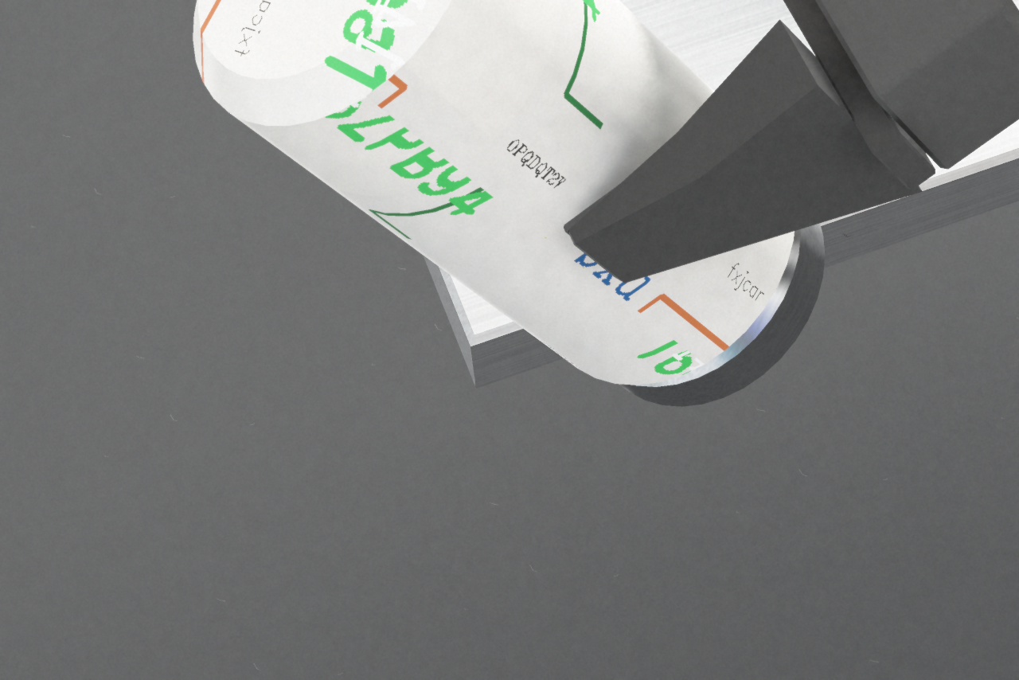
Operator: dist the spot at column 603, row 240 to the jar at pixel column 512, row 166? I need it in m.
Robot: 0.024 meters
Operator: What's the camera depth reading for the spot at column 812, row 295? I need it in m.
Robot: 0.544 meters
Operator: Which lies at the greater depth: the jar at pixel column 512, row 166 or the spot at column 99, row 214?
Robot: The spot at column 99, row 214
Operator: So how far is the spot at column 868, row 51 from the spot at column 825, row 226? I need it in m.
Robot: 0.264 meters
